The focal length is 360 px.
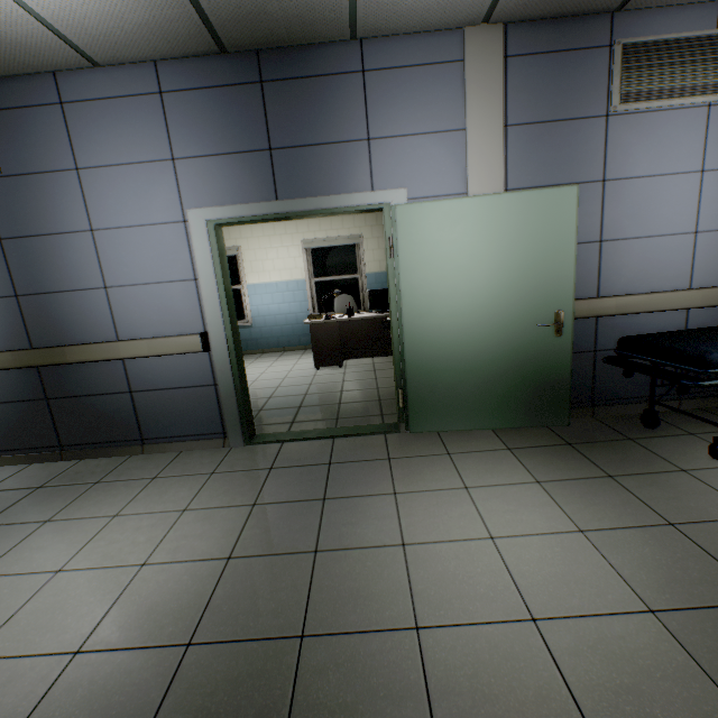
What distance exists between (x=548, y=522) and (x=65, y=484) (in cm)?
377

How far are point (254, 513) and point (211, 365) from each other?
4.94 feet

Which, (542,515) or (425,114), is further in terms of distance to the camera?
(425,114)

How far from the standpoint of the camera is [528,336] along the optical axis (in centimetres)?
310

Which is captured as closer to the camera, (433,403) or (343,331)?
(433,403)

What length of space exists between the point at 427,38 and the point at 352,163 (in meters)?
1.06

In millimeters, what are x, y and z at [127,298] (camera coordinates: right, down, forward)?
(-2086, -540, 3232)

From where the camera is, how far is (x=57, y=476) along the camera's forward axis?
128 inches

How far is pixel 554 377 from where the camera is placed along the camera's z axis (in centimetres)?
316

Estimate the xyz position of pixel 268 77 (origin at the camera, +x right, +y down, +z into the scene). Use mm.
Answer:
(-718, -2234, 2854)

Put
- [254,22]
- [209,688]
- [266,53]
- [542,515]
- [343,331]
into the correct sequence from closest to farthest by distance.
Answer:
[209,688]
[542,515]
[254,22]
[266,53]
[343,331]

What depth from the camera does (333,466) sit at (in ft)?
9.78

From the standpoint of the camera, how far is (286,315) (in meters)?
8.25

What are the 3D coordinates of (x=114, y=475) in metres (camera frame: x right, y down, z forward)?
(-2.16, 1.03, 3.17)

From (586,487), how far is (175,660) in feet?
8.17

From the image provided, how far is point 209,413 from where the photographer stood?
347 centimetres

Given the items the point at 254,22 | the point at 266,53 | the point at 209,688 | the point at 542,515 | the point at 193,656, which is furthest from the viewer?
the point at 266,53

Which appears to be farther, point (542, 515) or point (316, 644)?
point (542, 515)

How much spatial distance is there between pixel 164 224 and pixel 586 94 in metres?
3.64

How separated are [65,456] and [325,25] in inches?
173

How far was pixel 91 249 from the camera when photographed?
3.14 m

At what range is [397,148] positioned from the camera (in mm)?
2963

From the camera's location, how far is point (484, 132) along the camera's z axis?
2.91m
